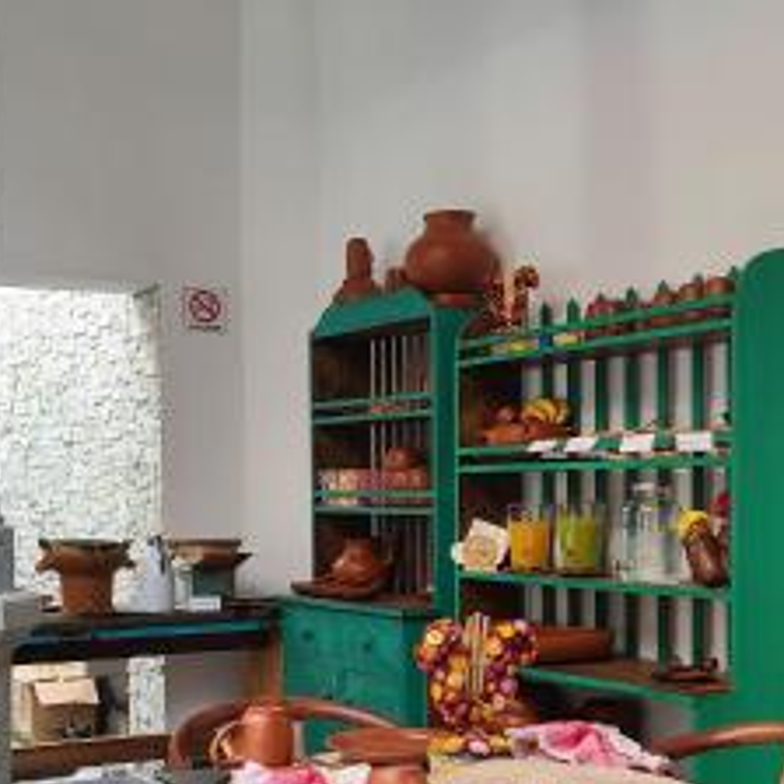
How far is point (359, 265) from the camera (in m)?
4.92
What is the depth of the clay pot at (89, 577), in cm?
491.8
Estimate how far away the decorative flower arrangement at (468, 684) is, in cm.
224.4
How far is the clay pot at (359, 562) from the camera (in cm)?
476.4
